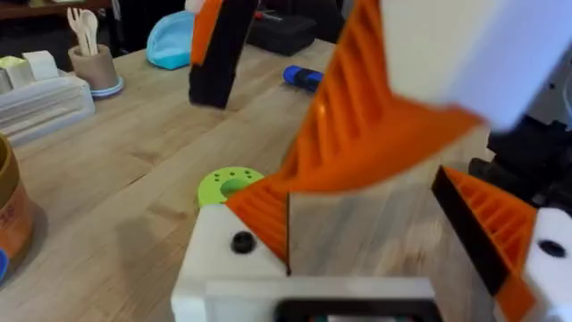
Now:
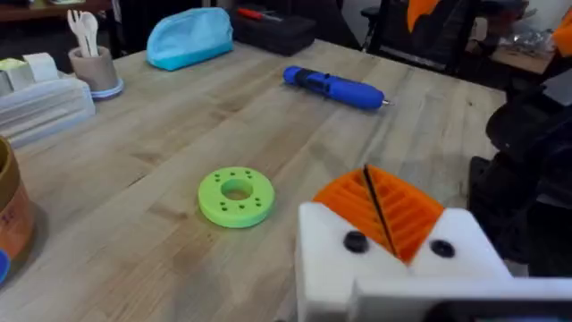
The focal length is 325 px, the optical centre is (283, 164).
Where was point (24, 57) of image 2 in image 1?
[24, 55]
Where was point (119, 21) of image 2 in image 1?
[119, 19]
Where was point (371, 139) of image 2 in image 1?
hidden
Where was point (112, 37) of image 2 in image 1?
[112, 35]
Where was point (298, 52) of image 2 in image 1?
[298, 52]
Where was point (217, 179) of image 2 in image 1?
[217, 179]
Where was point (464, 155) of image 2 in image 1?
[463, 157]
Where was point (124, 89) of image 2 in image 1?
[124, 88]
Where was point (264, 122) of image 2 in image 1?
[264, 122]
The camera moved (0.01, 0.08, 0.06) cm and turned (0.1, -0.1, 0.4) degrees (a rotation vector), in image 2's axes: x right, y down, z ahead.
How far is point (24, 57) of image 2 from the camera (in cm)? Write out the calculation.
Same point in image 1: (24, 55)
Lens distortion: small
With the camera's turn undone = (24, 55) rotated by (-0.1, 0.1, -0.4) degrees = (24, 58)
Parallax in y = 58 - 57 = 1 px, too small to triangulate
Depth ≈ 44.6 cm
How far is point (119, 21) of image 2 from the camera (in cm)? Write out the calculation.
Same point in image 1: (119, 19)
Lens distortion: small
With the camera's turn undone = (119, 19) rotated by (-0.1, 0.1, -0.4) degrees = (119, 21)
Parallax in x = 119 - 119 = 0 px, too small to triangulate
Depth ≈ 228.5 cm
